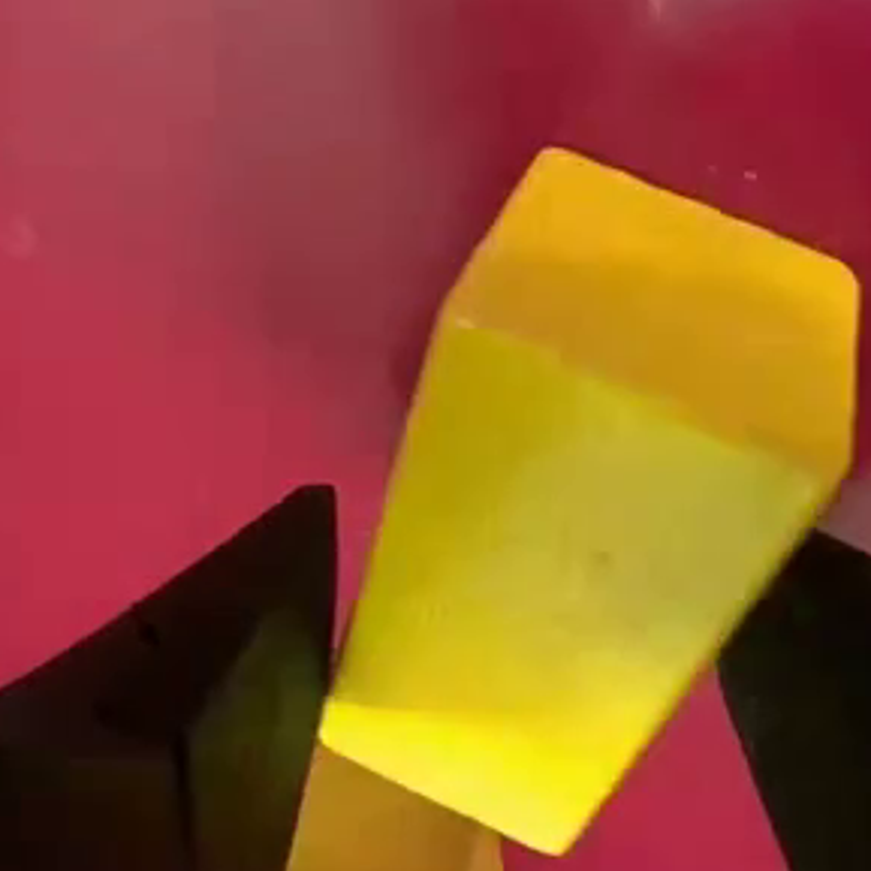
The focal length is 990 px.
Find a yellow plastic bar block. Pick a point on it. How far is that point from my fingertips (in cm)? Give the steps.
Where the fingertips would meet: at (542, 532), depth ≈ 10.9 cm
Yellow plastic bar block: at (592, 507), depth ≈ 7.6 cm
Forward = object depth − fingertip depth = 7.6 − 10.9 = -3.3 cm
Right of the fingertips ≈ 0.1 cm
Down from the fingertips ≈ -0.7 cm
Distance = √(forward² + right² + down²) = √((-3.3)² + 0.1² + (-0.7)²) = 3.4 cm
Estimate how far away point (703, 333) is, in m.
0.078
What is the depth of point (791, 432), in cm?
7.2
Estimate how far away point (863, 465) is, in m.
0.104
